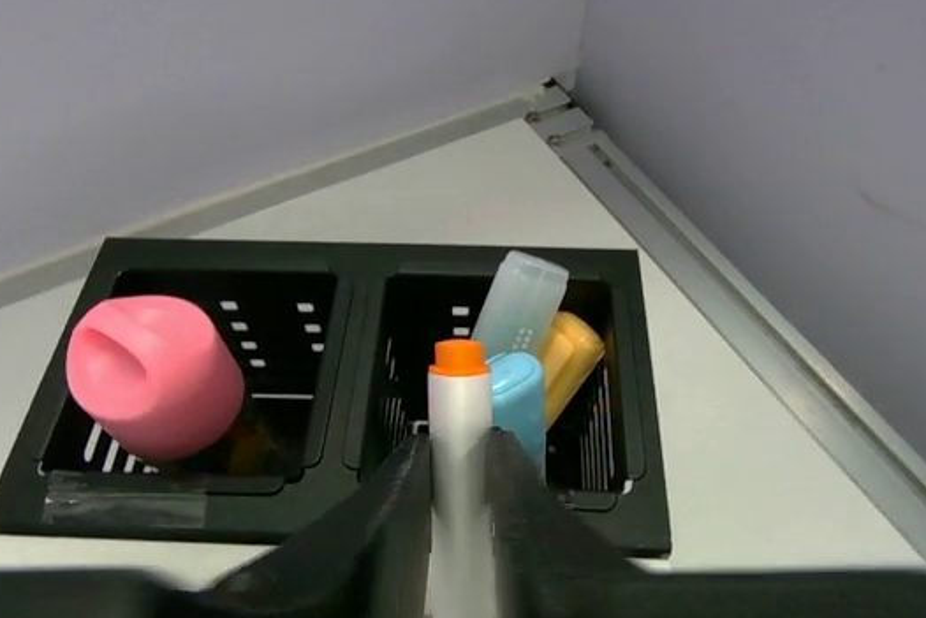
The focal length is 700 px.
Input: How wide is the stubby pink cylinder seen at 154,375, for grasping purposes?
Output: 5.0 cm
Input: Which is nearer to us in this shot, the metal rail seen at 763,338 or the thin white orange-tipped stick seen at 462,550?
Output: The thin white orange-tipped stick
